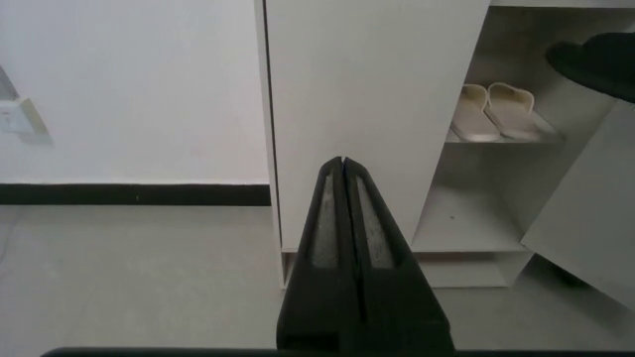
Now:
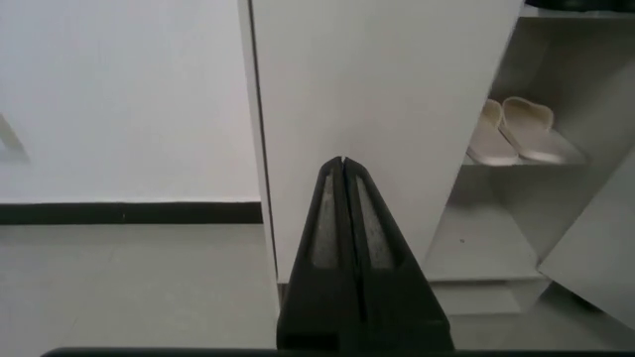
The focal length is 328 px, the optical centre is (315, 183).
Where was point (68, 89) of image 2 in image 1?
[90, 75]
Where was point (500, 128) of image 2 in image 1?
[485, 110]
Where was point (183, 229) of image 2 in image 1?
[192, 209]
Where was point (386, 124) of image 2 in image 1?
[378, 99]
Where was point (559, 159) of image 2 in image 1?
[536, 137]
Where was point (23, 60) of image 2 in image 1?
[50, 48]
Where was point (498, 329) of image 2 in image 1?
[485, 300]
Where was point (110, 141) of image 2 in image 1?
[127, 124]
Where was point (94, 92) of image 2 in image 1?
[114, 78]
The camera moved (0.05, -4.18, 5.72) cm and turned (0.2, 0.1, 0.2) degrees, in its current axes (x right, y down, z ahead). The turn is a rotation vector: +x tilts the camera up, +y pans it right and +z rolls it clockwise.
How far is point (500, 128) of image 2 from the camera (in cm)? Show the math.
Match in image 1: (485, 110)
Lens distortion: small
With the camera's turn undone = (485, 110) rotated by (-0.2, -0.1, -0.2) degrees = (484, 111)
Disparity in y = 111 − 128 = -17 px
Pixels from centre = 111 − 183 = -72 px
Depth = (focal length × move down − pixels from centre × move ahead) ÷ disparity = (328 × (-4.18) − (-72) × 5.72) ÷ (-17) = (-1371.04 − (-411.84)) ÷ (-17) = -959.2 ÷ (-17) = 56.4 cm
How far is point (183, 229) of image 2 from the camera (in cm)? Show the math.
Match in image 1: (192, 209)
Lens distortion: small
With the camera's turn undone = (192, 209) rotated by (-0.2, -0.1, -0.2) degrees = (191, 211)
Disparity in y = 211 − 229 = -18 px
Pixels from centre = 211 − 183 = 28 px
Depth = (focal length × move down − pixels from centre × move ahead) ÷ disparity = (328 × (-4.18) − 28 × 5.72) ÷ (-18) = (-1371.04 − 160.16) ÷ (-18) = -1531.2 ÷ (-18) = 85.1 cm
